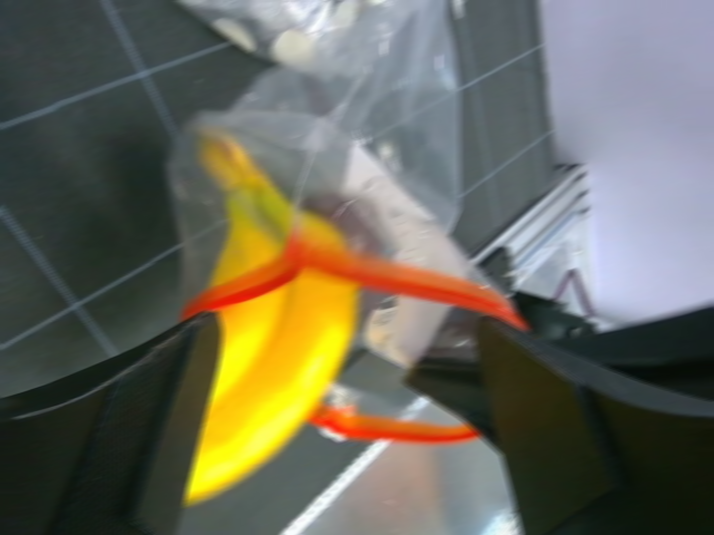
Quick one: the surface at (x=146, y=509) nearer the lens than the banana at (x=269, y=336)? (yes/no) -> Yes.
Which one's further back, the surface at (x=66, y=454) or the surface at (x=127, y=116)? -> surface at (x=127, y=116)
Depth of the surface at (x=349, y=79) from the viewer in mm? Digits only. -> 367
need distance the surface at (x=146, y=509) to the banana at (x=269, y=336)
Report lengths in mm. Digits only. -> 89
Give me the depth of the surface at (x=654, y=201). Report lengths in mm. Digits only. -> 609
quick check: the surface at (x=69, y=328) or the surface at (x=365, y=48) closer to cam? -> surface at (x=69, y=328)
